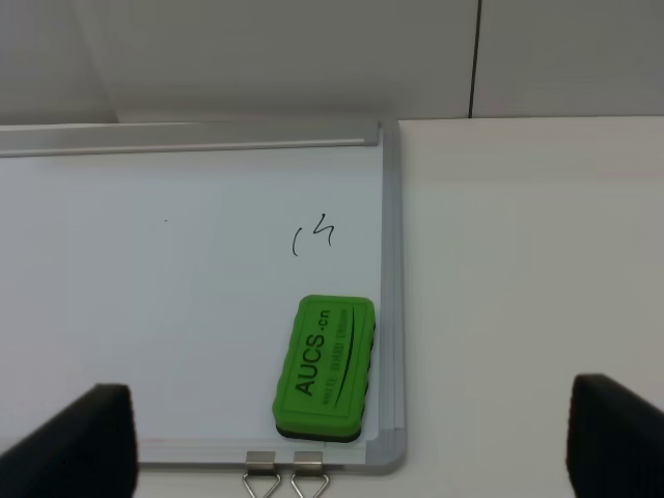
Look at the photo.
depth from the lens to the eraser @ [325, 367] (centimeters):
41.9
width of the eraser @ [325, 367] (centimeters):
5.7
